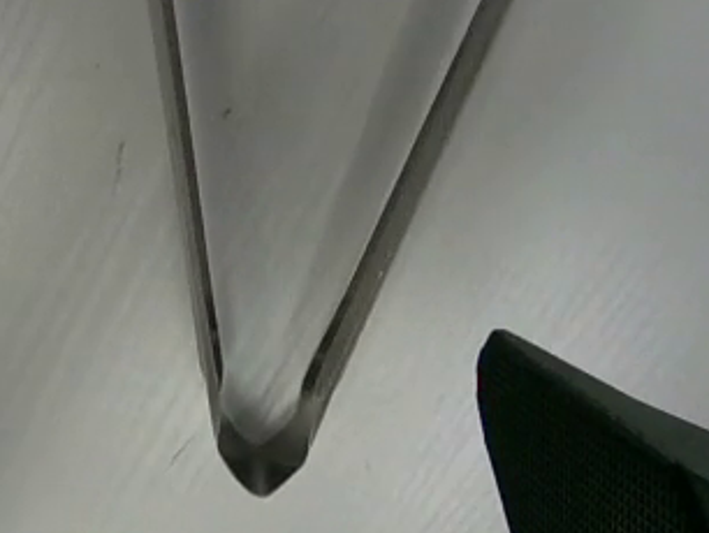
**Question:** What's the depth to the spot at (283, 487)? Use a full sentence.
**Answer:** The camera is separated from the spot at (283, 487) by 0.248 meters.

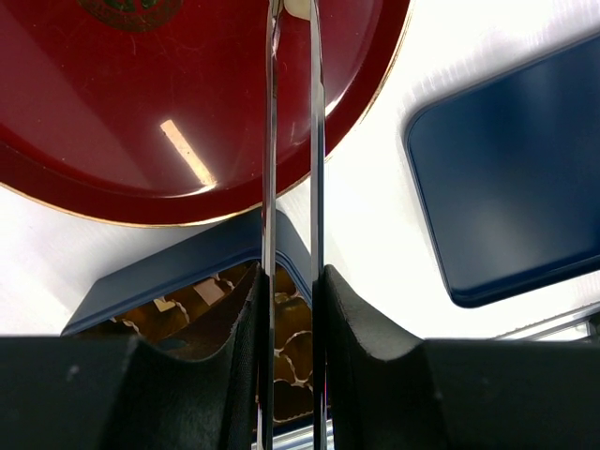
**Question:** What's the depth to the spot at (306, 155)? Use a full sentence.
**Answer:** The camera is separated from the spot at (306, 155) by 0.235 meters.

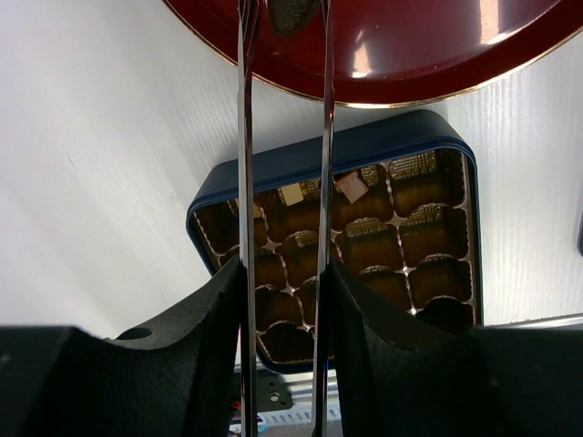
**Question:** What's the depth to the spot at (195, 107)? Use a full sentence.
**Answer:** The camera is separated from the spot at (195, 107) by 0.250 meters.

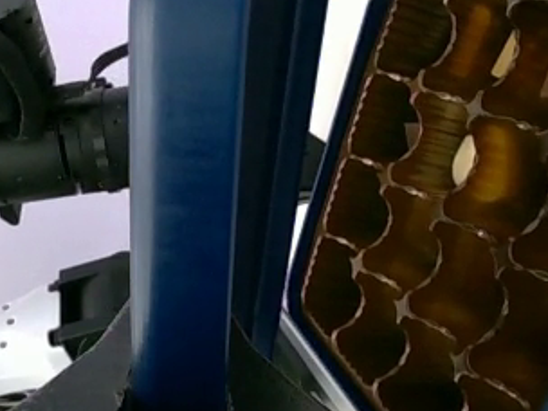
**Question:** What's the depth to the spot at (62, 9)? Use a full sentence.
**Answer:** The camera is separated from the spot at (62, 9) by 0.713 meters.

